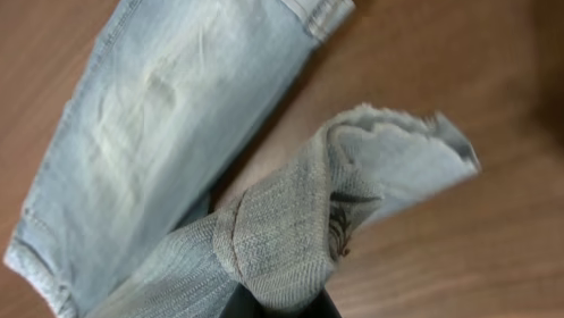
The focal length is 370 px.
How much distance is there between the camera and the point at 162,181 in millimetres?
378

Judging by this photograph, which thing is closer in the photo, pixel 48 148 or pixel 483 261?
pixel 483 261

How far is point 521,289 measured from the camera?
9.43 inches

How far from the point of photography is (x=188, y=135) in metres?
0.35

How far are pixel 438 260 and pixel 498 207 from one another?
5.6 cm

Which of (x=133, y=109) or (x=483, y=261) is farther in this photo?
(x=133, y=109)

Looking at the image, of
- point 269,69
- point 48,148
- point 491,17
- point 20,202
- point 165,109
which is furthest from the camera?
point 20,202

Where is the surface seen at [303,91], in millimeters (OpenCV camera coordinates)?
(17, -54, 293)

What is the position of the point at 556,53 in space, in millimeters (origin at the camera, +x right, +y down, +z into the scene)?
(164, -63, 213)

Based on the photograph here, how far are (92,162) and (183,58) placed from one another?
180 mm

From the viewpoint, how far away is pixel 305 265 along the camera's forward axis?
3.19 inches

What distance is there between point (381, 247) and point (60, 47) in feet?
1.37

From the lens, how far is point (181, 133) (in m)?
0.36

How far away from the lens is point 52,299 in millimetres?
500

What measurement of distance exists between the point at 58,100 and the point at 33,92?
2.04 inches

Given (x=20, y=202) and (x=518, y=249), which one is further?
(x=20, y=202)

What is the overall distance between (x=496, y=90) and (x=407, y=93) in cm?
5.5

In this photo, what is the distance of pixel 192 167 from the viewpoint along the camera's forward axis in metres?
0.36

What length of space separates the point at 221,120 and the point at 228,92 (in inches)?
1.05

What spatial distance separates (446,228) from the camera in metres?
0.26

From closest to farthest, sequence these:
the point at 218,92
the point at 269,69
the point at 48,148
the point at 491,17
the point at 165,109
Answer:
the point at 491,17, the point at 269,69, the point at 218,92, the point at 165,109, the point at 48,148

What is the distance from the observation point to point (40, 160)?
478 millimetres

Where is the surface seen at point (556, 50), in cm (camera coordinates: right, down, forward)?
(16.4, -6.4, 21.3)
